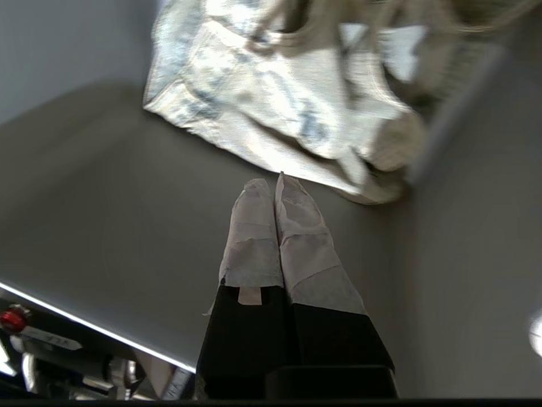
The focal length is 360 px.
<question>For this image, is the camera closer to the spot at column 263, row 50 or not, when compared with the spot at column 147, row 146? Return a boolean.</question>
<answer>True</answer>
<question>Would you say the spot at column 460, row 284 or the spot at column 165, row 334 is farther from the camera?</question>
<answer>The spot at column 460, row 284</answer>
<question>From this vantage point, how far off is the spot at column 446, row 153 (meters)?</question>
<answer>~0.372 meters</answer>
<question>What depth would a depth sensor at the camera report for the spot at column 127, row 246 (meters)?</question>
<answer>~0.268 meters</answer>
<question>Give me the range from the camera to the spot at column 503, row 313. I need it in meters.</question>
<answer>~0.231 meters</answer>
